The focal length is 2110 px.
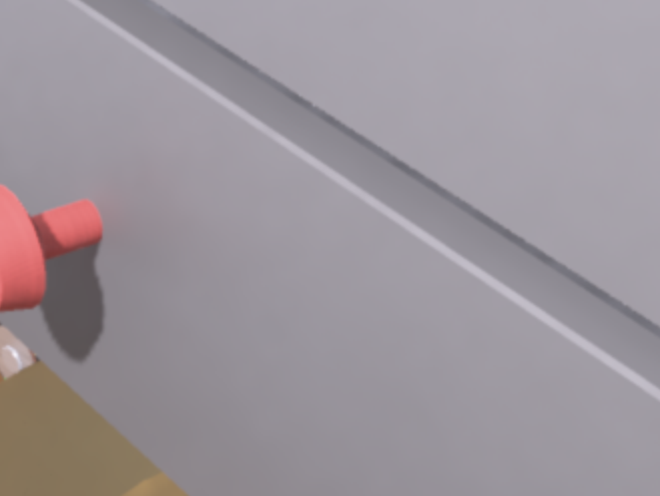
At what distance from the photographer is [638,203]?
0.310 meters

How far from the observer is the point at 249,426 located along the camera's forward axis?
43.6 cm

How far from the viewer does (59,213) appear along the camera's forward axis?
0.462m

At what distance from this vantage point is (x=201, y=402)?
17.76 inches

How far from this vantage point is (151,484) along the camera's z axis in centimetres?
65.7

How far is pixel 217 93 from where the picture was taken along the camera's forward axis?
1.337 ft
